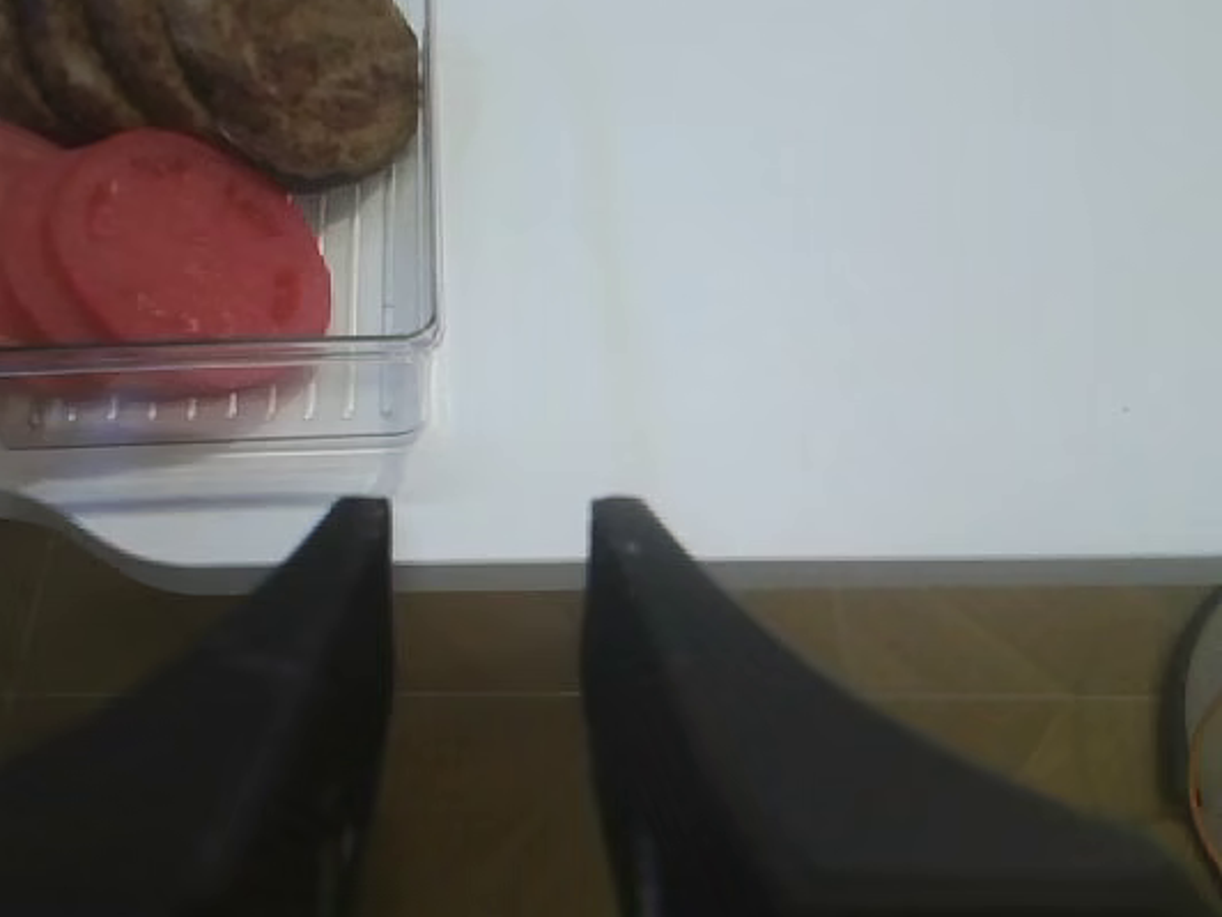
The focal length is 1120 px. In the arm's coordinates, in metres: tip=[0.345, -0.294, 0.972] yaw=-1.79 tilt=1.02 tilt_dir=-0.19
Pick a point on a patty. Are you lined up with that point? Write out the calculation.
Patty: pixel (299, 51)
Spot straight below the gripper: (522, 885)
Gap right in the image ≈ -0.066 m
Gap up in the image ≈ 0.234 m
Image right, in the arm's axes = (cos(yaw), sin(yaw)) = (cos(-1.79), sin(-1.79)) = (-0.217, -0.976)
Image up, in the arm's axes = (-sin(yaw), cos(yaw)) = (0.976, -0.217)
Move = gap right * image right + gap up * image up = -0.066 * (-0.217, -0.976) + 0.234 * (0.976, -0.217) = (0.243, 0.014) m
Goal = tip + move = (0.345, -0.294) + (0.243, 0.014) = (0.588, -0.280) m
Length of the move = sqrt(0.243^2 + 0.014^2) = 0.243 m
Lined up (within 0.02 m)? 0.243 >= 0.02, so no
